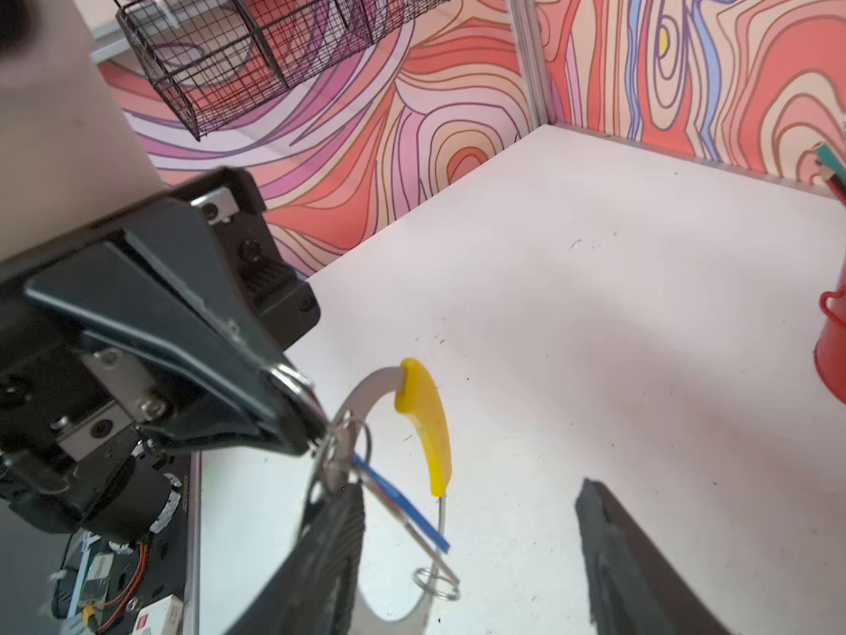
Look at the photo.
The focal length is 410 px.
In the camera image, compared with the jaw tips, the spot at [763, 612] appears lower.
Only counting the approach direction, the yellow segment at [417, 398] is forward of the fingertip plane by 4.3 cm.
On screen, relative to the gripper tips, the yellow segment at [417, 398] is higher.
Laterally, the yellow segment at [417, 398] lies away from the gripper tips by 1.5 cm to the left.
